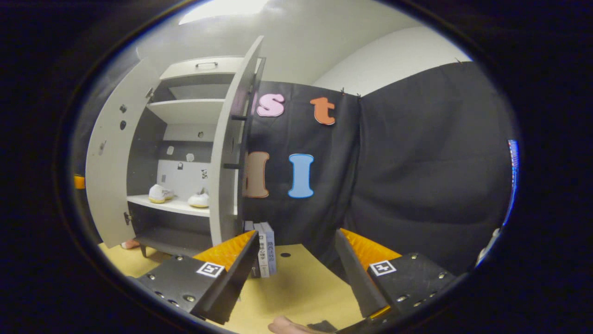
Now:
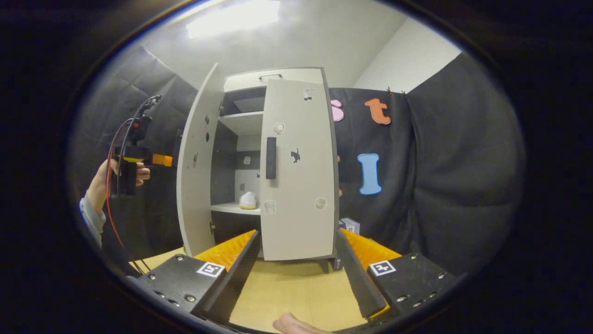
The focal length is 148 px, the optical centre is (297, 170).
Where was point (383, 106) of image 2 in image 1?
[330, 106]
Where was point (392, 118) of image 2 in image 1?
[337, 119]
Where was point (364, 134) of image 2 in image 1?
[301, 133]
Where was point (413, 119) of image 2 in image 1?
[362, 123]
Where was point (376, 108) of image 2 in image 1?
[321, 107]
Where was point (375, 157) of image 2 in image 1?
[309, 158]
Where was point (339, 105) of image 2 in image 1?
[281, 100]
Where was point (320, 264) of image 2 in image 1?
hidden
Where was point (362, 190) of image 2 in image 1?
[291, 192]
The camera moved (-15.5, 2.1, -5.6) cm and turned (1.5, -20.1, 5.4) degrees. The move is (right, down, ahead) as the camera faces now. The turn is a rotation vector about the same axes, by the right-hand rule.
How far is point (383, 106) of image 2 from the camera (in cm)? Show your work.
Match in image 1: (330, 106)
Lens distortion: too large to triangulate
Estimated depth ≈ 97.3 cm
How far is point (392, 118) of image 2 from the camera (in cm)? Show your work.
Match in image 1: (337, 119)
Lens distortion: too large to triangulate
Estimated depth ≈ 95.4 cm
